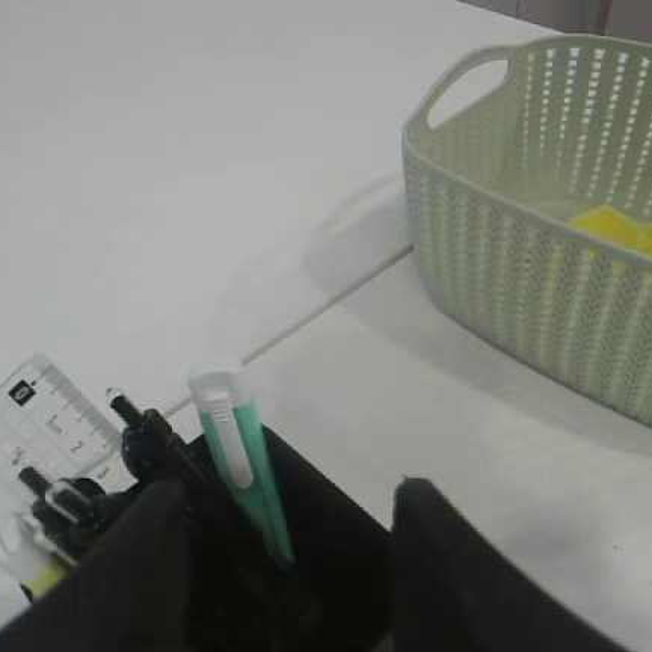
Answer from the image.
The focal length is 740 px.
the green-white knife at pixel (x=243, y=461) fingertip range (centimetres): 8.1
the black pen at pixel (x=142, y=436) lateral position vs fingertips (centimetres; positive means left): 3.7
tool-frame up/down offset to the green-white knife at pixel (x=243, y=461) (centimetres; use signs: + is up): -2.7
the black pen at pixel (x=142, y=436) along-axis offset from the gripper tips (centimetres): 7.0
